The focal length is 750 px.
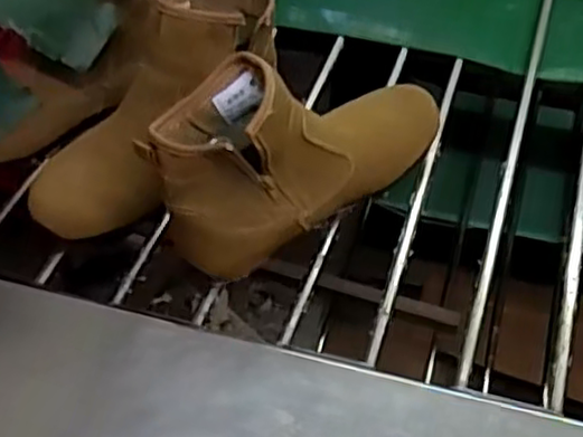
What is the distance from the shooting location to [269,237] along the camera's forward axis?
585 millimetres

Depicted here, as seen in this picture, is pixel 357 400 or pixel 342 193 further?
pixel 342 193

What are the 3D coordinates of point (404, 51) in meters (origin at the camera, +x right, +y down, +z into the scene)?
(0.122, -0.175, 0.802)

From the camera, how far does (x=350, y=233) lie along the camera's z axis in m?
0.96

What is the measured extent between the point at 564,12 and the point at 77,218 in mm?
576

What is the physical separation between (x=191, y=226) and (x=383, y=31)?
1.230 ft

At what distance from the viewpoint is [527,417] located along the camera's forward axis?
0.48 m

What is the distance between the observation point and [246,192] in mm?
558

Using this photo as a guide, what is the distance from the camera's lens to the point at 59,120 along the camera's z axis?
927 mm

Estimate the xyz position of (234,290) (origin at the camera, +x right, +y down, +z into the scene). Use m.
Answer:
(-0.063, 0.084, 0.855)

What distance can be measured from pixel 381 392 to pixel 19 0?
2.066ft

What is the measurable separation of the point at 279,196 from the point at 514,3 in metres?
0.45

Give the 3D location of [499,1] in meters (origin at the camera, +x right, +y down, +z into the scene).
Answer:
(0.240, -0.246, 0.864)

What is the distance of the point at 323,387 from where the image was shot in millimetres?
507

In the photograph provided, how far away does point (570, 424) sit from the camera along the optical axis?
478 mm

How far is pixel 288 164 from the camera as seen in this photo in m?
0.57

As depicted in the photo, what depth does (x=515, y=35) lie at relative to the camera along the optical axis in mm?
812

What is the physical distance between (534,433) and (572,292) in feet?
0.50

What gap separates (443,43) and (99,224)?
1.367 ft
